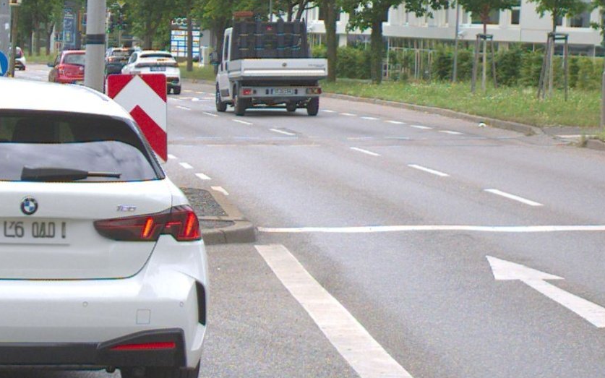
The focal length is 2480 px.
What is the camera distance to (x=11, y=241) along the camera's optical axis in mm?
9620

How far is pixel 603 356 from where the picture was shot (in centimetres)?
1333

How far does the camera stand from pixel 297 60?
5841 cm

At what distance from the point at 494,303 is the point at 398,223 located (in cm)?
670

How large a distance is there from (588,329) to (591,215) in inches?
374

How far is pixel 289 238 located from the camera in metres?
21.5

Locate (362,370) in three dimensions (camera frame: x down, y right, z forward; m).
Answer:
(0.92, 0.30, 12.75)

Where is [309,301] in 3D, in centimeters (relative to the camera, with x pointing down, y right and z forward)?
(73, 4, 1632)

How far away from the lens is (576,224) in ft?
76.1

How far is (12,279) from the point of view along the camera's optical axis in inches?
373

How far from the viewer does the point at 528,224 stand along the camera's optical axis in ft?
76.7

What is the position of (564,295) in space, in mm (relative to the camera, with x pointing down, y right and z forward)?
(705, 1744, 16674)

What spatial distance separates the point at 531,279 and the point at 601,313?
2264 millimetres

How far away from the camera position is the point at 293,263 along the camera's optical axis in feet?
62.3

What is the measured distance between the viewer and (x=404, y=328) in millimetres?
14562
